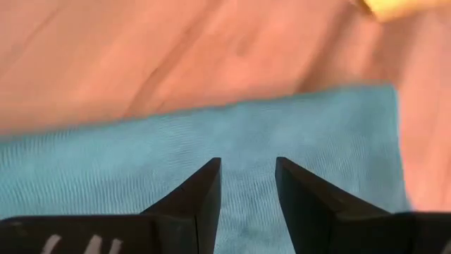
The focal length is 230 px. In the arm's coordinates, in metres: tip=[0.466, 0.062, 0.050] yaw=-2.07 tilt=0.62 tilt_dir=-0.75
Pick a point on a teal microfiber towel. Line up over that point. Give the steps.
Teal microfiber towel: at (99, 169)
Spot straight below the gripper: (227, 172)
Offset right in the picture ≈ -0.081 m
Offset up in the picture ≈ -0.001 m
Picture right, in the arm's axes = (cos(yaw), sin(yaw)) = (cos(-2.07), sin(-2.07)) = (-0.479, -0.878)
Picture up, in the arm's axes = (-sin(yaw), cos(yaw)) = (0.878, -0.479)
Move = offset right · picture right + offset up · picture up = -0.081 · (-0.479, -0.878) + (-0.001) · (0.878, -0.479) = (0.038, 0.072) m
Goal = tip + move = (0.466, 0.062) + (0.038, 0.072) = (0.504, 0.134) m
Length of the move = √(0.038² + 0.072²) = 0.081 m
Lined up before moving (within 0.02 m)? 0.081 ≥ 0.02, so no
